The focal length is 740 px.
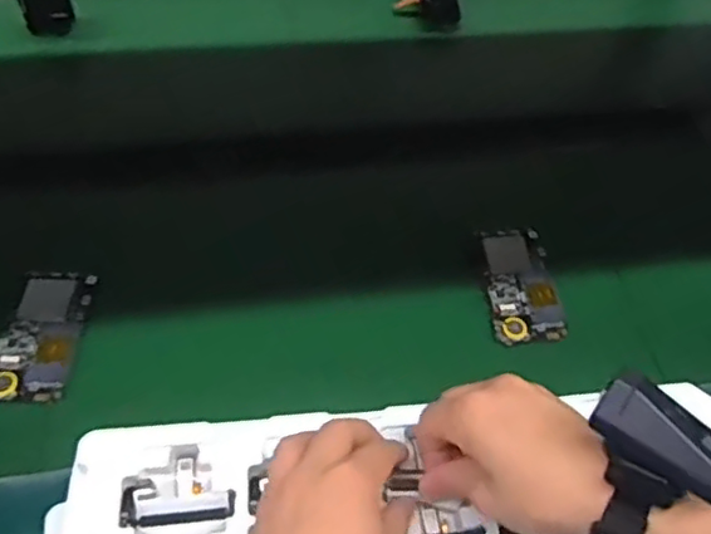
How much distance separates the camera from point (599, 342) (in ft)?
2.095

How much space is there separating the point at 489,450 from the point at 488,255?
1.039ft

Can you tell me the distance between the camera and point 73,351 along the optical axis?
24.35 inches

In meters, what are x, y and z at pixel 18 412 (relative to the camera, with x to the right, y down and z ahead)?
(-0.257, 0.111, 0.591)

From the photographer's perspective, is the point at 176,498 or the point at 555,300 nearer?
the point at 176,498

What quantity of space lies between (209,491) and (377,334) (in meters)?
0.225

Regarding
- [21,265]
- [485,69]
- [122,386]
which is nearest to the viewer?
[122,386]

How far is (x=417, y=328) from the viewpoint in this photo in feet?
2.143

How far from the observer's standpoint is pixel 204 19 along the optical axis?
3.141ft

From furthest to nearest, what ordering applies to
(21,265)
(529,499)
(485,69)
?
1. (485,69)
2. (21,265)
3. (529,499)

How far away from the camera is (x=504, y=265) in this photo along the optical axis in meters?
0.686

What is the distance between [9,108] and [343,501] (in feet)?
1.882

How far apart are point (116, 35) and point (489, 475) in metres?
0.754

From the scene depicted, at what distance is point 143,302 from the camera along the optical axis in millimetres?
650

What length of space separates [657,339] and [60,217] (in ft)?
1.786

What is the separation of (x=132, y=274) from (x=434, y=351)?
0.896ft

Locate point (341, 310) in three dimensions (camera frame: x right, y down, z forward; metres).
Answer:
(-0.011, 0.039, 0.663)

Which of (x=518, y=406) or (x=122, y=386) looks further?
(x=122, y=386)

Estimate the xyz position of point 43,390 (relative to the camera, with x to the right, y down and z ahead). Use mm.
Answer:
(-242, 96, 600)

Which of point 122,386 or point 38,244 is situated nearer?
point 122,386

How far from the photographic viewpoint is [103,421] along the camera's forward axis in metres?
0.591

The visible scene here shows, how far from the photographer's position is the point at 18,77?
0.778 m

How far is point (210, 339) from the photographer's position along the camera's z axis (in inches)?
25.12
